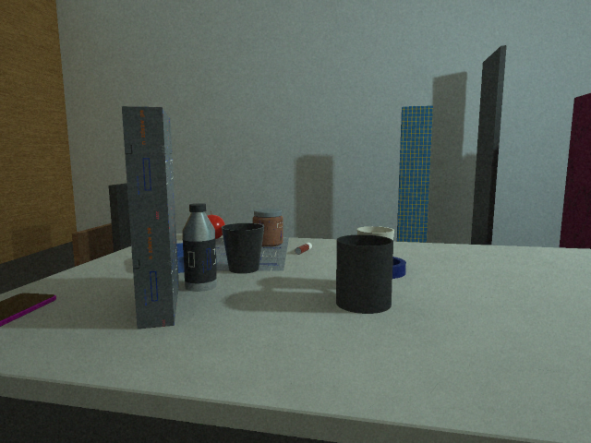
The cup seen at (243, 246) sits 84.7 cm from the camera.
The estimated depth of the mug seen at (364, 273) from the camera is 63.6 cm.
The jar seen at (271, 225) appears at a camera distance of 109.9 cm.
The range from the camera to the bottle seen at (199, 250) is 74.2 cm.
